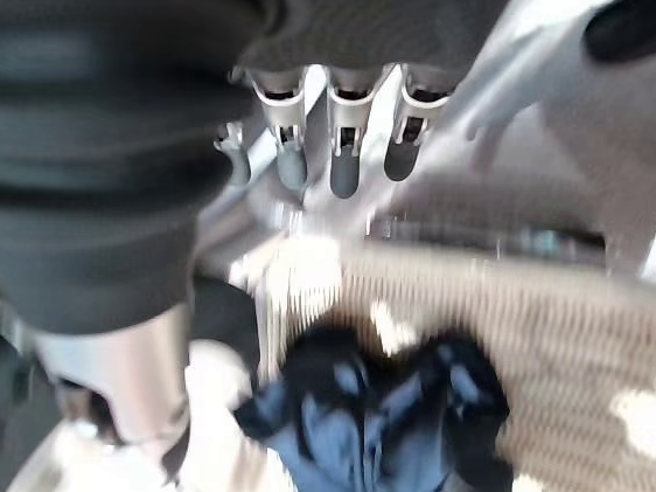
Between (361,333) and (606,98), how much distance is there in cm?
39.1

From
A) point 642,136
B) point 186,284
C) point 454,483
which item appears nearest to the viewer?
point 186,284

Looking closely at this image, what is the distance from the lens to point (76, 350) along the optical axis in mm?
83

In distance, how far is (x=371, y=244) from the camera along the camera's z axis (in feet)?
1.00

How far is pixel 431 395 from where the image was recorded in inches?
10.33

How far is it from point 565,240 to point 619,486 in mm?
291

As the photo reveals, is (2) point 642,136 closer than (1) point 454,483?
No

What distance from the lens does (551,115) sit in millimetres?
477

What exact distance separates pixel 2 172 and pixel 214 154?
0.03 metres

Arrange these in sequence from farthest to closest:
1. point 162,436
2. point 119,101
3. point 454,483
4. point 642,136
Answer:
point 642,136 → point 454,483 → point 162,436 → point 119,101

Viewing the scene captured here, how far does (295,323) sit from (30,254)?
278 mm

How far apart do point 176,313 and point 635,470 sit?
376 millimetres

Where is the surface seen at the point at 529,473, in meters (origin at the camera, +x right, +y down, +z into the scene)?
(0.174, 0.198, 0.317)

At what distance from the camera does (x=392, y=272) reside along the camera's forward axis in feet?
1.00

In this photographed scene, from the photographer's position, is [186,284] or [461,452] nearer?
[186,284]

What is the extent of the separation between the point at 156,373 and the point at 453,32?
10.6cm

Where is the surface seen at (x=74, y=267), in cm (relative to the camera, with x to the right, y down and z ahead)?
(-4.9, 0.4, 6.7)

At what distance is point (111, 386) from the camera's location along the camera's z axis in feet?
0.31

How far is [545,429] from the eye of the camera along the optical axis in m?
0.30

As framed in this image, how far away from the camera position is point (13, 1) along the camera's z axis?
4.1 cm

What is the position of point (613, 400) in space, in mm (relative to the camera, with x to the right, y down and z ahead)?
(210, 115, 279)

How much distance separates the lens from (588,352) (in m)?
0.27

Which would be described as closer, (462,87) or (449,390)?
(449,390)
